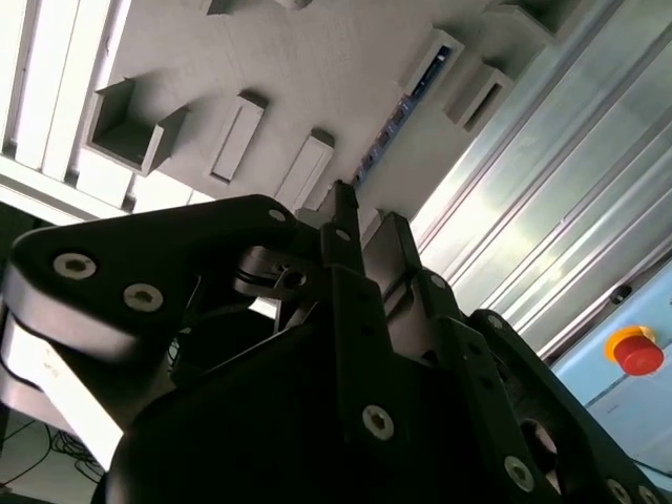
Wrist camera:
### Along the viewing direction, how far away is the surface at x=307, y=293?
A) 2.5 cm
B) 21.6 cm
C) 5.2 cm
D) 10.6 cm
D

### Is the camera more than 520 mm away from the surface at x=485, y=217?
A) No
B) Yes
A

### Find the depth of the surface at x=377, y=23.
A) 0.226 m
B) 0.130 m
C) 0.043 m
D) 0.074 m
A

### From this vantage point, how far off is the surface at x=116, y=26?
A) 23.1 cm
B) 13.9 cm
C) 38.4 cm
A

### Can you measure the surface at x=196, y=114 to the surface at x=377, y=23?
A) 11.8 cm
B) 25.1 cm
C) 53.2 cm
A

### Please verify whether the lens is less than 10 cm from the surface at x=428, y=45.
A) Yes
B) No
B

